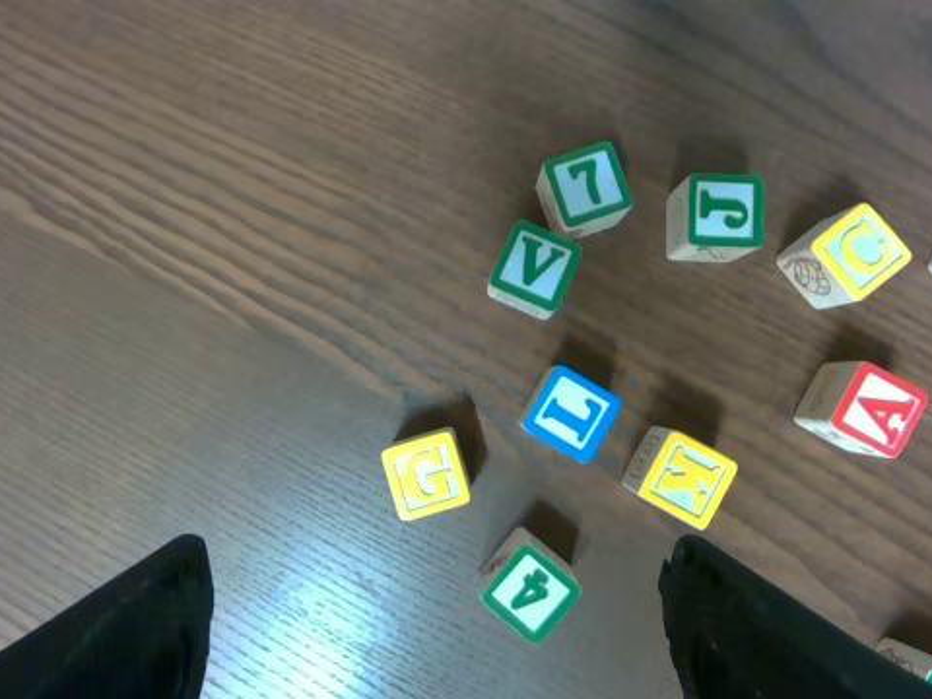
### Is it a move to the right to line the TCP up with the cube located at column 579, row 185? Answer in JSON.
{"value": true}

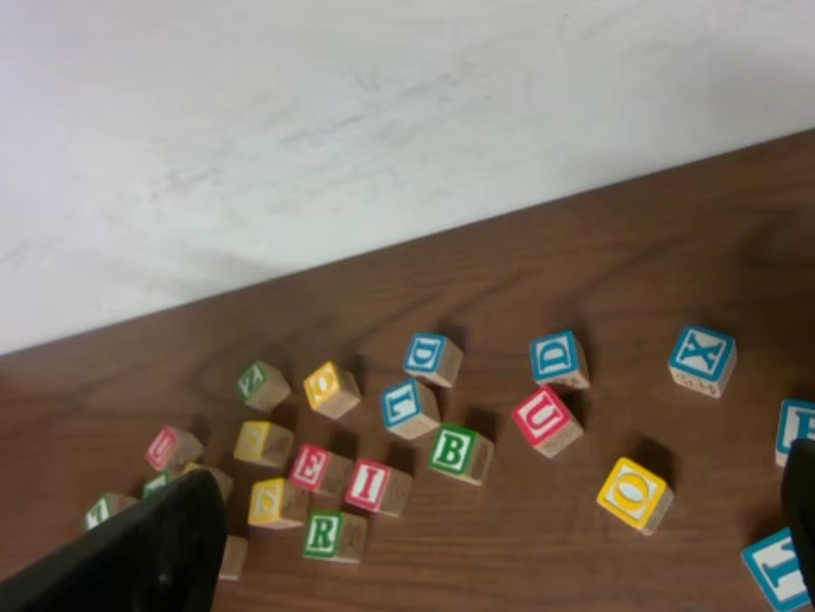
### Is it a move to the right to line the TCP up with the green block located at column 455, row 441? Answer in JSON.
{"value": false}

